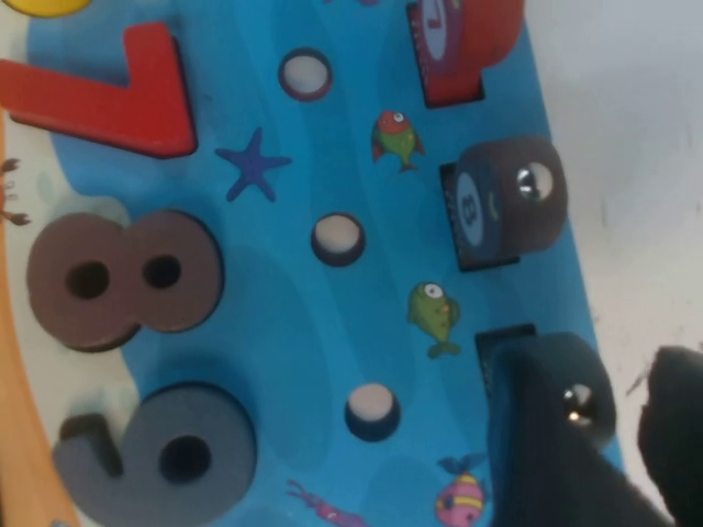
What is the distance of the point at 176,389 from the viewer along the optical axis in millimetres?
136

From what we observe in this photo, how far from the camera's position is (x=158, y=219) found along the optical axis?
140 mm

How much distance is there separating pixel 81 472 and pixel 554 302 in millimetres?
106

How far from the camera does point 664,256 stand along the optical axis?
158mm

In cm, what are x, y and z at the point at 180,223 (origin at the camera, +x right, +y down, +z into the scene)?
(-3.4, -1.0, 14.0)

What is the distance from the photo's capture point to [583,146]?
15.9 cm

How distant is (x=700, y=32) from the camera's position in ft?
0.537

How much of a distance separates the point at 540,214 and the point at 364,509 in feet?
0.237

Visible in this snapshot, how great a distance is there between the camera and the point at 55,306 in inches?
5.36

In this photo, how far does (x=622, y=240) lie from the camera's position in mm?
158

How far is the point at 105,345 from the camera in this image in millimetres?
138

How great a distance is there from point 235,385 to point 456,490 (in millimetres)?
53

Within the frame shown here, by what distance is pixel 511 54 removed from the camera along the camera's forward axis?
0.510ft

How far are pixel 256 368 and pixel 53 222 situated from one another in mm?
52

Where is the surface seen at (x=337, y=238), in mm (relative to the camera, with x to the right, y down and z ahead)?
(-1, -7, 149)

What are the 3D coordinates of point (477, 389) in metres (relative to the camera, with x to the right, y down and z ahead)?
(0.030, 0.026, 0.146)

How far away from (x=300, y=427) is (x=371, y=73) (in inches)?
3.20
